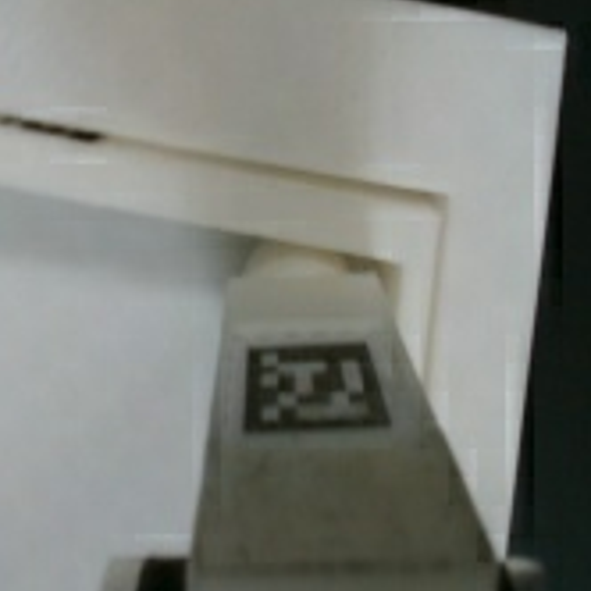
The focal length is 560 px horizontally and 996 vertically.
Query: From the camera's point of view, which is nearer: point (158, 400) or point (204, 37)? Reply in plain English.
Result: Point (204, 37) is closest.
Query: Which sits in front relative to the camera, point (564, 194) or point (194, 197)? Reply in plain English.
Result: Pretty sure it's point (194, 197).
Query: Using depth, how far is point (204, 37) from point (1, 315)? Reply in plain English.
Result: My estimate is 0.070 m.
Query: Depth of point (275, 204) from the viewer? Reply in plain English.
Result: 0.110 m or so.
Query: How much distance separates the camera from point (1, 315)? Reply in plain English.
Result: Roughly 0.136 m from the viewpoint.
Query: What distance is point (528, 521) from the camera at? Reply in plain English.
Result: Close to 0.155 m.
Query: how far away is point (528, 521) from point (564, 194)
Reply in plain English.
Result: Approximately 0.051 m.
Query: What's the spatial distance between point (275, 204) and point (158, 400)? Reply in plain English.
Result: They're about 0.050 m apart.
